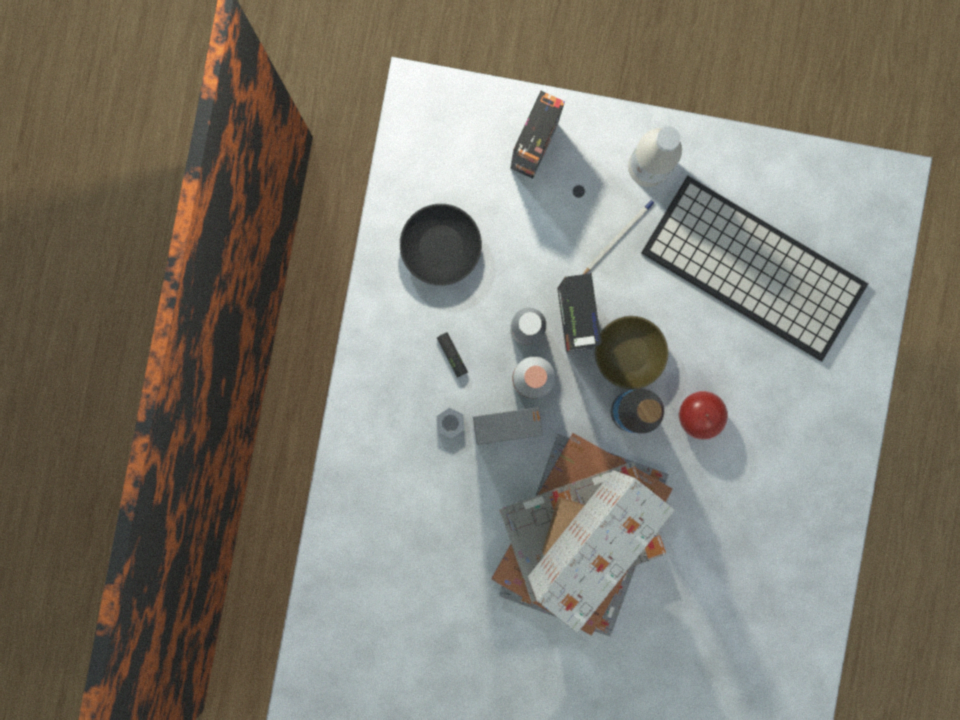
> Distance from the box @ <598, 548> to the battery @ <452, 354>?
Around 49 centimetres.
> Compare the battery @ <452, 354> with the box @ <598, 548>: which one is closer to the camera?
The box.
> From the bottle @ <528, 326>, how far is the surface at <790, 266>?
Around 40 centimetres.
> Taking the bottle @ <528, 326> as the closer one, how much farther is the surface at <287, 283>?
Around 105 centimetres.
